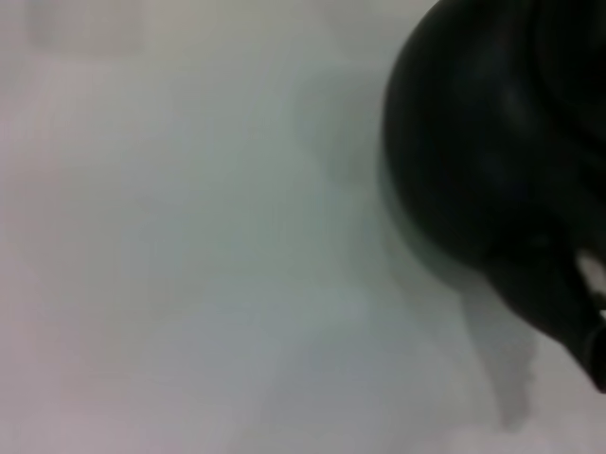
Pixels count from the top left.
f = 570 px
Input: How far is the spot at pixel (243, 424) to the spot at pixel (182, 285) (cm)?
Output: 5.5 centimeters.
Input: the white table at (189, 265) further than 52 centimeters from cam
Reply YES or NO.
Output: NO.
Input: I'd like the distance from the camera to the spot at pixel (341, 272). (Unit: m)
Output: 0.232 meters.
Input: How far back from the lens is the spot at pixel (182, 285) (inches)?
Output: 8.4 inches.
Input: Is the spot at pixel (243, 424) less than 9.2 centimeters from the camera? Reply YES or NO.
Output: NO.
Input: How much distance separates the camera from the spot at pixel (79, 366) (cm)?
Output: 19.5 centimeters.
